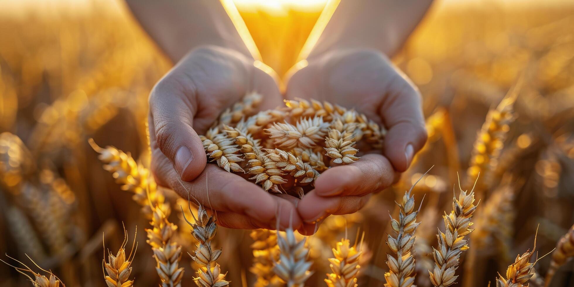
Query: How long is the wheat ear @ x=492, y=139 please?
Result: approx. 8.5 cm
